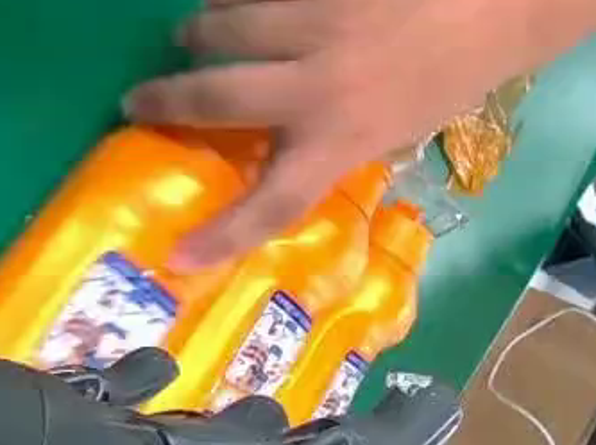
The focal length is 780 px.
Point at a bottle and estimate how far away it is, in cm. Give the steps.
Location: (79, 299)
Endpoints: (44, 211), (174, 322)
Size in pixels = √((174 - 44)² + (322 - 211)²) = 171 px
Physical size ≈ 7.2 cm
Distance from the camera = focal length × physical size / size in pixels = 780 × 7.2 / 171 = 32.8 cm
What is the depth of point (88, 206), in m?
0.305
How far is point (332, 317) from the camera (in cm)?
42.1
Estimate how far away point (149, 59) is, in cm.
34.4
